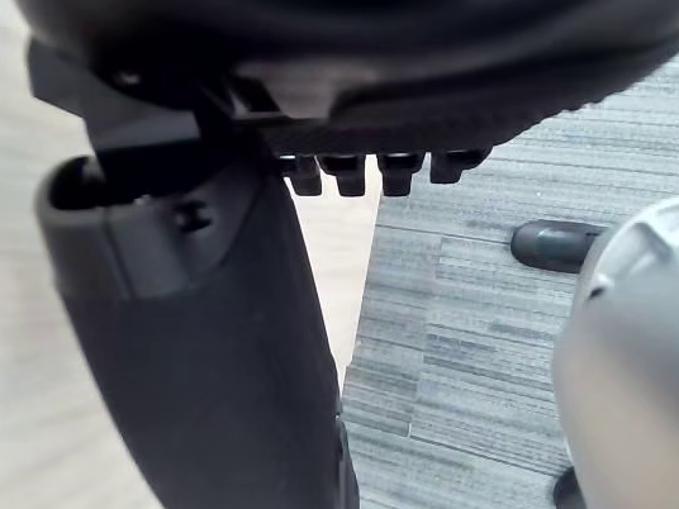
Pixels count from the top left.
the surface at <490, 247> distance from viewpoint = 21.7 in
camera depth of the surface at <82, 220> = 1.9 in
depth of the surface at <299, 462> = 2.8 in
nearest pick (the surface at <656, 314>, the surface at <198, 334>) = the surface at <198, 334>
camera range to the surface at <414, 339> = 23.0 in
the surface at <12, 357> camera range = 6.9 in
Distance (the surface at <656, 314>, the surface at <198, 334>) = 7.5 in
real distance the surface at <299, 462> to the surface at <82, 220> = 2.1 in
